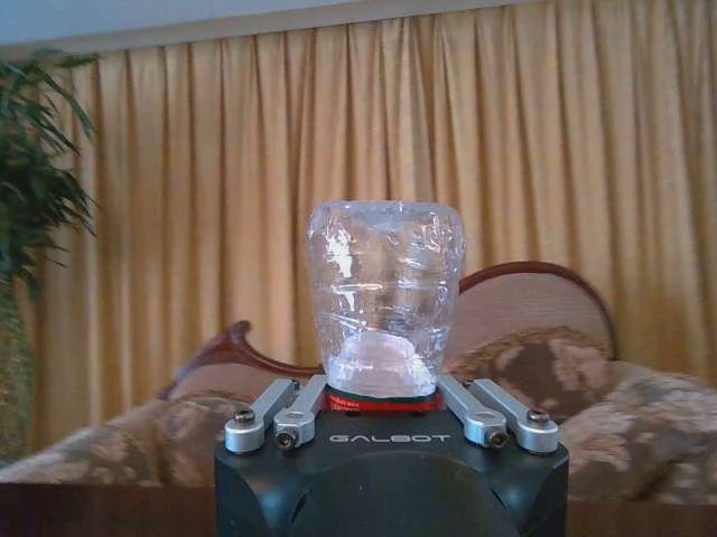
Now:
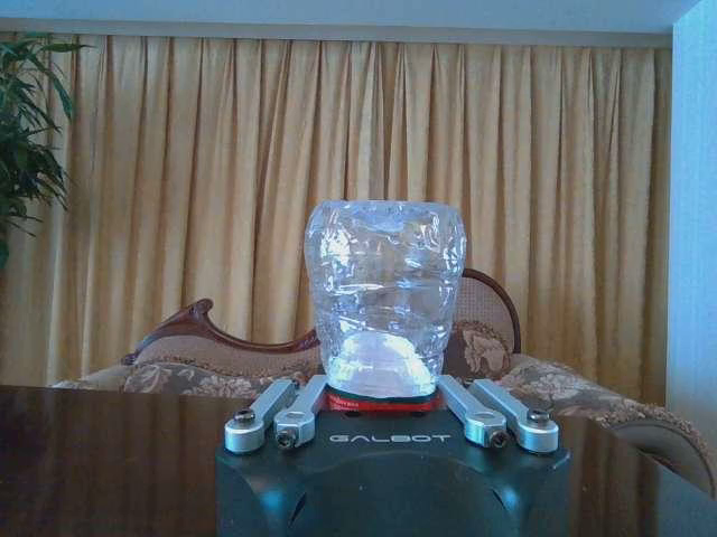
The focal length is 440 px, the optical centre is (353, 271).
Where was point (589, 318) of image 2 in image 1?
[694, 309]
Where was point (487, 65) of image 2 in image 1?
[539, 26]
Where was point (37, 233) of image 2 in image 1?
[67, 262]
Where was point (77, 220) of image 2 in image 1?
[109, 246]
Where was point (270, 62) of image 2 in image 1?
[294, 55]
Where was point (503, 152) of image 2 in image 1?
[567, 124]
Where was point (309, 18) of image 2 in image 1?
out of view
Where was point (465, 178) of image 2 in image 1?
[524, 158]
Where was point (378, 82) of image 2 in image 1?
[414, 61]
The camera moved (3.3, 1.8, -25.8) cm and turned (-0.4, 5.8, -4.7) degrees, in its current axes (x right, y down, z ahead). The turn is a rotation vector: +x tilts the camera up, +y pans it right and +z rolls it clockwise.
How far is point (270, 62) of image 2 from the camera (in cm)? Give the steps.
Same point in image 1: (294, 55)
Lens distortion: small
Without the rotation = (294, 55) rotated by (0.4, -5.8, 4.7) degrees = (266, 41)
Disparity in y = 41 − 62 = -21 px
Pixels from centre = 41 − 271 = -230 px
Depth = (focal length × move down − pixels from centre × move ahead) ÷ disparity = (440 × 1.8 − (-230) × (-25.8)) ÷ (-21) = (792 − 5934) ÷ (-21) = -5142 ÷ (-21) = 244.9 cm
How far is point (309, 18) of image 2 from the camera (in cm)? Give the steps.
Same point in image 1: out of view, so can't triangulate
Depth ≈ 217.2 cm
